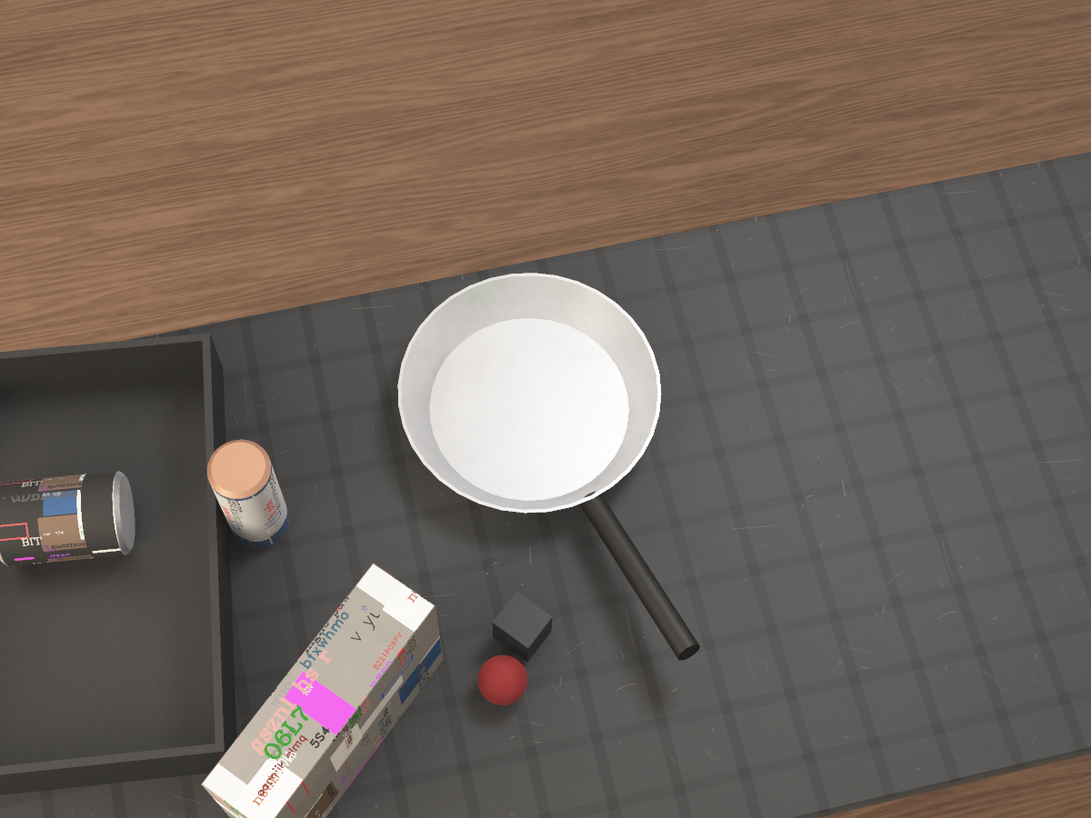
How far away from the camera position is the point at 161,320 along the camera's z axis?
94.21 inches

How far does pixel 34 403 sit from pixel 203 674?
31.3 centimetres

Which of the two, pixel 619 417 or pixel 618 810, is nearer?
pixel 618 810

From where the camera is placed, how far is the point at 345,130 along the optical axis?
2527 mm

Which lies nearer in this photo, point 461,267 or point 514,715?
point 514,715

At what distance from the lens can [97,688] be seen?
1449 mm

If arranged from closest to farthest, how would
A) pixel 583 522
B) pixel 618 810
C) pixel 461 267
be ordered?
1. pixel 618 810
2. pixel 583 522
3. pixel 461 267

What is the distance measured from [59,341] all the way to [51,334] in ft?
0.053

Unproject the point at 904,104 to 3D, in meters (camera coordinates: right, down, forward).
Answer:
(0.549, -0.466, 2.563)

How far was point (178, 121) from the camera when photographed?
2528 mm

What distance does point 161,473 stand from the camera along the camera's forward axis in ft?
5.021

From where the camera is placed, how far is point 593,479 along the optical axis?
1534 millimetres

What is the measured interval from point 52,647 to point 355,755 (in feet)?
0.981

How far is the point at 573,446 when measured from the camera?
5.076ft

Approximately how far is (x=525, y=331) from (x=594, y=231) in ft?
2.936

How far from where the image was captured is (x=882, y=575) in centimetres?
150.7

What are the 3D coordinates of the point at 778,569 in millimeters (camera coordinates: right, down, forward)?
(210, 144, 1507)
